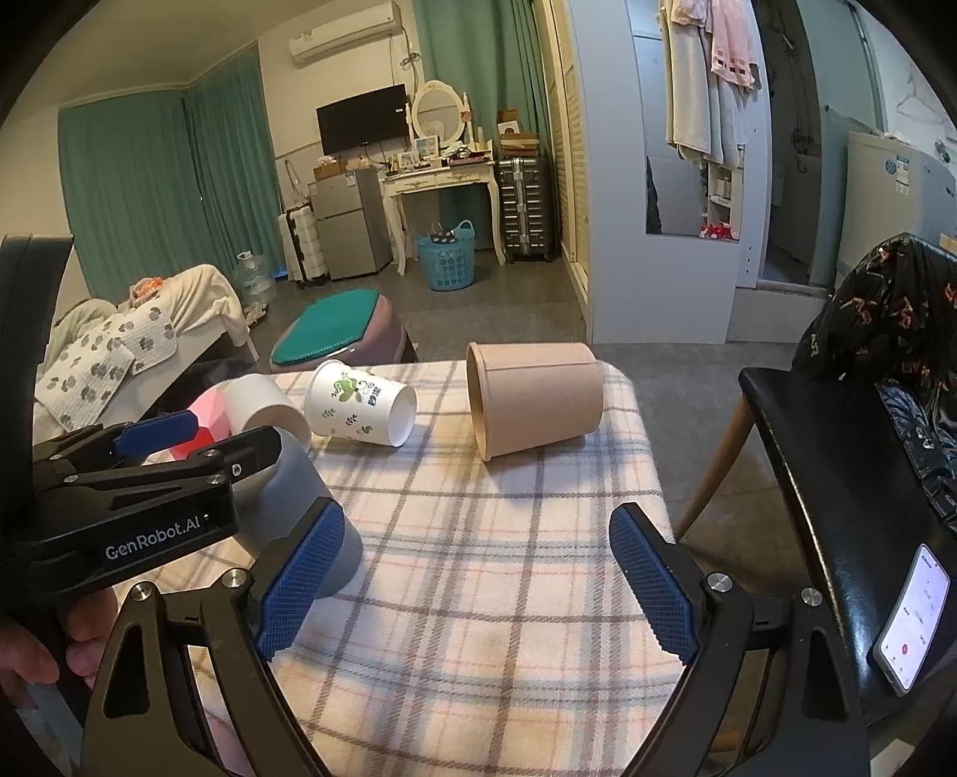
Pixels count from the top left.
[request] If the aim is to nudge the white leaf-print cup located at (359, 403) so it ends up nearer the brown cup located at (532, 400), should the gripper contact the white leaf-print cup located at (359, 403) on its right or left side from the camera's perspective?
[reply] Left.
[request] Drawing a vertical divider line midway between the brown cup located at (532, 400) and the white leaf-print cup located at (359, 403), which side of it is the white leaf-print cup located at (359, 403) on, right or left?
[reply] Left.
